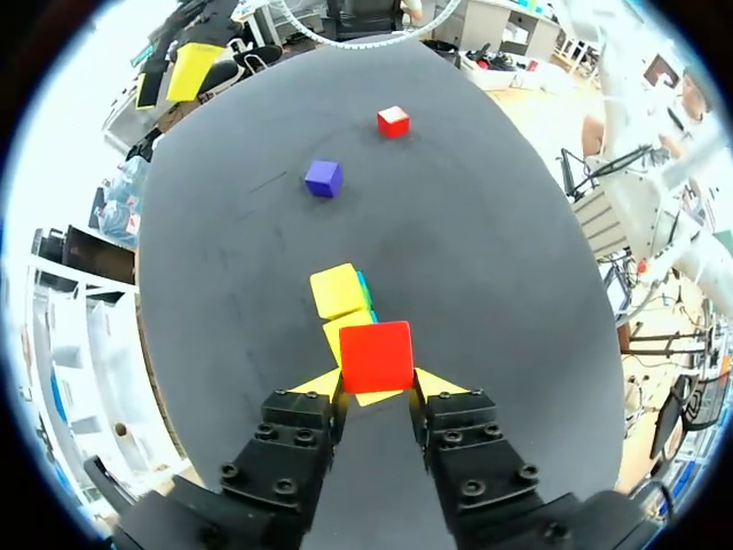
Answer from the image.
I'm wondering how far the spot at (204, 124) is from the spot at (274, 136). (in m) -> Looks like 0.233 m.
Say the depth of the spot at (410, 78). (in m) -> Approximately 0.308 m.
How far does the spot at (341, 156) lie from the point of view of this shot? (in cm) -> Maybe 27.8 cm.
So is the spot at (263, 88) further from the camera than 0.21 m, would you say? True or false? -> true
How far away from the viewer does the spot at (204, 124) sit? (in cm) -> Roughly 32.4 cm.
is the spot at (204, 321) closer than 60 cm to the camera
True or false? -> true
